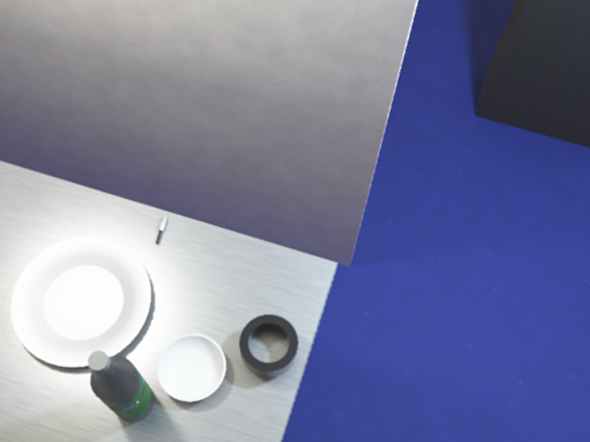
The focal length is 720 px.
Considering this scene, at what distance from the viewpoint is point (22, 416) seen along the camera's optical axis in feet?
4.333

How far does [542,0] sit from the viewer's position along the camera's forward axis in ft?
6.617

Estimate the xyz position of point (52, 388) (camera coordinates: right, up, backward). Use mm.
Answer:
(-450, -311, -1344)

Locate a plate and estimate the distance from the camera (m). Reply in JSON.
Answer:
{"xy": [80, 300], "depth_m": 1.414}

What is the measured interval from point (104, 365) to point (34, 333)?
37.9 centimetres

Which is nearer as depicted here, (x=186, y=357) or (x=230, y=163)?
(x=186, y=357)

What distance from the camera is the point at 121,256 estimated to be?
4.736ft

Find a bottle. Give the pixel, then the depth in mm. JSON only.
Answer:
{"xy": [121, 386], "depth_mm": 1138}

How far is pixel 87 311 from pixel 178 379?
0.225 metres

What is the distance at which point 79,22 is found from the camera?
62.14 inches

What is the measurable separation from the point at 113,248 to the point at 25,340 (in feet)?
0.779

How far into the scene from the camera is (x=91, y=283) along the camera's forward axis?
1.430 meters

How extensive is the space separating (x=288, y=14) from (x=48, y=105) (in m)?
0.908

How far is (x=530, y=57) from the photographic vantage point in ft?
7.296

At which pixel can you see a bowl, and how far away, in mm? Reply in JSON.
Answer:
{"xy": [191, 367], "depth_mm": 1363}

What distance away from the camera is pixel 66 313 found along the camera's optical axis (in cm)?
140.2

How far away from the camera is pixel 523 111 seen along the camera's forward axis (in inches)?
96.55

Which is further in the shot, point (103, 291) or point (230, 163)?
point (230, 163)

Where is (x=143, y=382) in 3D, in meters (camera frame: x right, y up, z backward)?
(-0.257, -0.274, -1.224)
